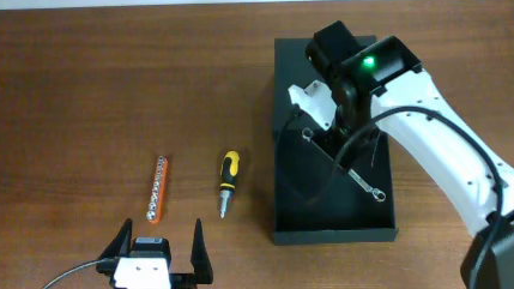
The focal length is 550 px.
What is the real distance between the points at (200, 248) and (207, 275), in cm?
3.9
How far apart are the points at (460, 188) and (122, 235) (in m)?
0.47
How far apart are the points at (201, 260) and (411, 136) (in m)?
0.33
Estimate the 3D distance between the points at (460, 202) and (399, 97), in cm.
11.9
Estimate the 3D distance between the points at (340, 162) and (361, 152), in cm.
3.2
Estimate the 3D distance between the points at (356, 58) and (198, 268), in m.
0.35
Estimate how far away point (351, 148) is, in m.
0.73
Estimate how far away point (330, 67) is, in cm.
66.1
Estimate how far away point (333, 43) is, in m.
0.64
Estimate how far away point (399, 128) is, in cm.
55.7
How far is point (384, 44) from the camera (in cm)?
58.3
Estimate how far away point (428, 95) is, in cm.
54.7
